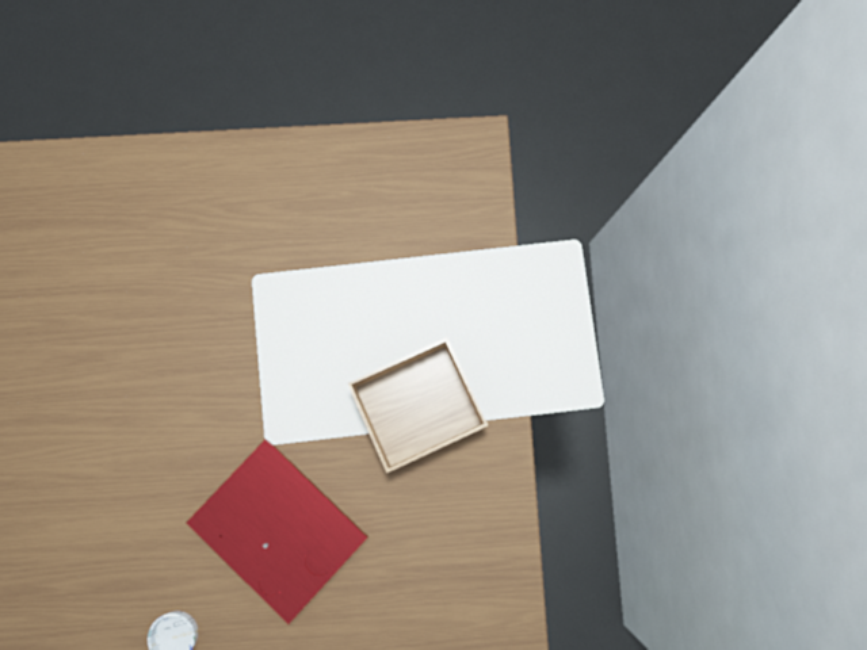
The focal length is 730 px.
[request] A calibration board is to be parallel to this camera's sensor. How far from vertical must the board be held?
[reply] 82 deg
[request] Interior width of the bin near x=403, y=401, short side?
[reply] 13 cm
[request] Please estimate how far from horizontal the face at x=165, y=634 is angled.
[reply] 0 deg
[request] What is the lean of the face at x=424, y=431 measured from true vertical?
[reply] 90 deg
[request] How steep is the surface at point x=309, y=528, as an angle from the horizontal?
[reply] 0 deg
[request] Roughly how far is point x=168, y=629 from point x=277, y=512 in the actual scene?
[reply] 23 cm
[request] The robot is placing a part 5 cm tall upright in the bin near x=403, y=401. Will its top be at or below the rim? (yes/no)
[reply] Yes
